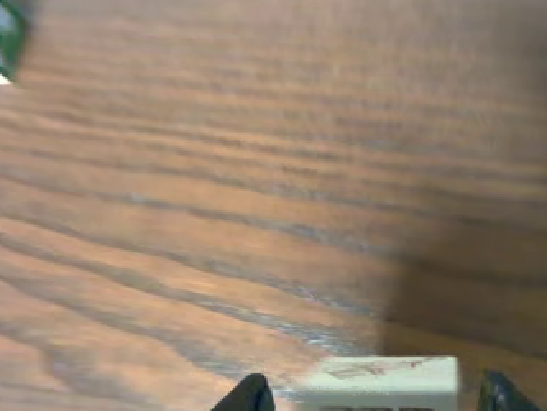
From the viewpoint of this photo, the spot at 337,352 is 15.6 centimeters away.
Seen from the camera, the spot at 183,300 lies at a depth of 17.4 centimeters.
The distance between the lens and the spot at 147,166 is 19.2 centimeters.
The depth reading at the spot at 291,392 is 15.6 centimeters.
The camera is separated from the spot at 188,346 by 17.0 centimeters.
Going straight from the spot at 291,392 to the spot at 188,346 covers 3.6 centimeters.
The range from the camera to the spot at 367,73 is 18.0 centimeters.
